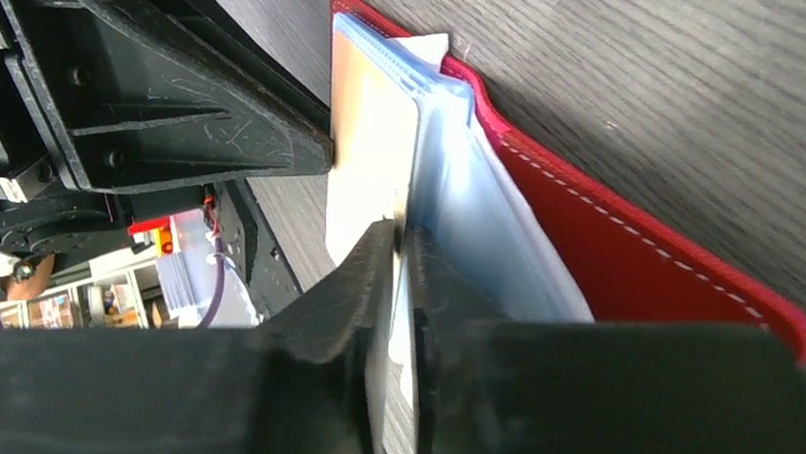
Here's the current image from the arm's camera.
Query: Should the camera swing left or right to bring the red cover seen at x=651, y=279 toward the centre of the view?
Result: right
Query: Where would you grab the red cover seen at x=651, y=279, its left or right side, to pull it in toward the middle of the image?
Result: left
